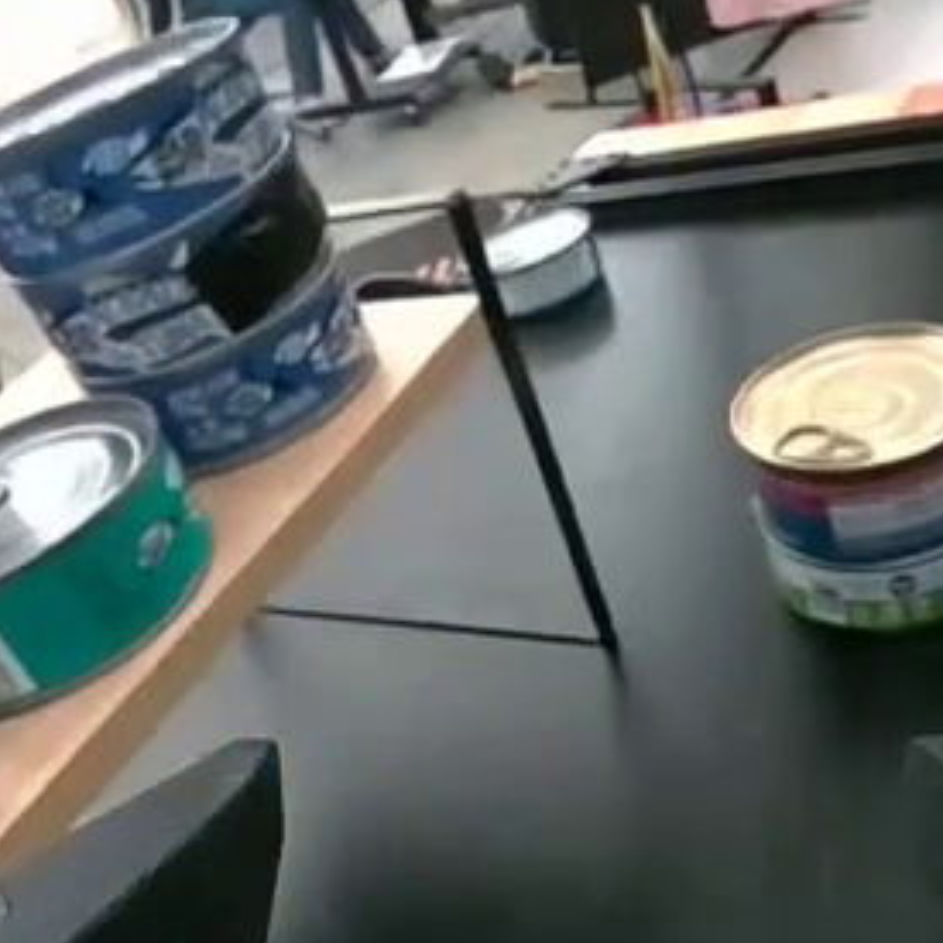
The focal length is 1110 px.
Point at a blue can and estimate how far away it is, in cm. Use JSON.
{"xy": [162, 303], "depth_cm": 27.6}
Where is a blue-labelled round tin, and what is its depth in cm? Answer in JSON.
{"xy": [132, 145], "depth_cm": 25.6}
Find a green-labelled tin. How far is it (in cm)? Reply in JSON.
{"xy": [18, 567], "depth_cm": 22.9}
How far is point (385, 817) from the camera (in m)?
0.393
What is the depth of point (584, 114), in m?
3.674
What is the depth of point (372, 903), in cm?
36.6
